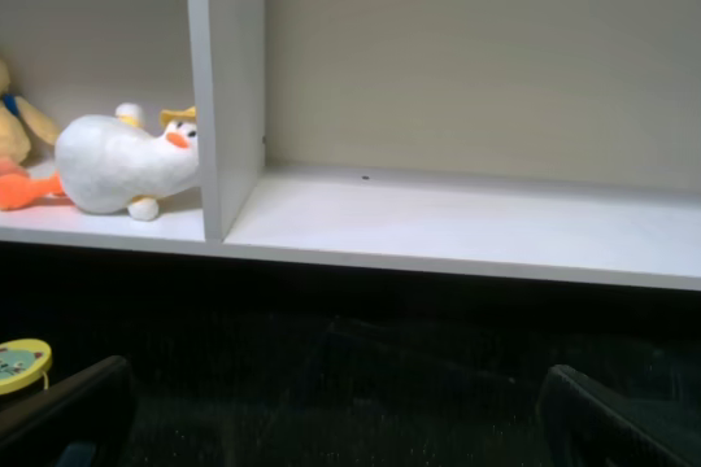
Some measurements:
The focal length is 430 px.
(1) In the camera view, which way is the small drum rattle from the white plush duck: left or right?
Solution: Left
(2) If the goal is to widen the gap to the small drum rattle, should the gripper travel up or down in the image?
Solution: Up
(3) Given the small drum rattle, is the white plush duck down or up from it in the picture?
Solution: Up
